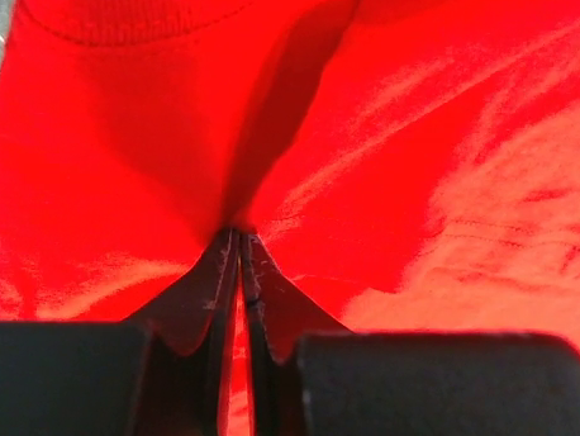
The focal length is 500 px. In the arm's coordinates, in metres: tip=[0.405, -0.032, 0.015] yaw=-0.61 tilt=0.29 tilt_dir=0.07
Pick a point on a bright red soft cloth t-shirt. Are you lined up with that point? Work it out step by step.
Bright red soft cloth t-shirt: at (381, 71)
Where the gripper would land: (235, 236)
Offset right in the image ≈ 0.035 m
Offset up in the image ≈ 0.055 m
Image right, in the arm's axes = (cos(yaw), sin(yaw)) = (cos(-0.61), sin(-0.61)) = (0.820, -0.573)
Image up, in the arm's axes = (-sin(yaw), cos(yaw)) = (0.573, 0.820)
Move = offset right · image right + offset up · image up = 0.035 · (0.820, -0.573) + 0.055 · (0.573, 0.820) = (0.060, 0.025) m
New position = tip + move = (0.405, -0.032) + (0.060, 0.025) = (0.465, -0.007) m
Length of the move = √(0.060² + 0.025²) = 0.065 m
Lined up (within 0.02 m)? 0.065 ≥ 0.02, so no
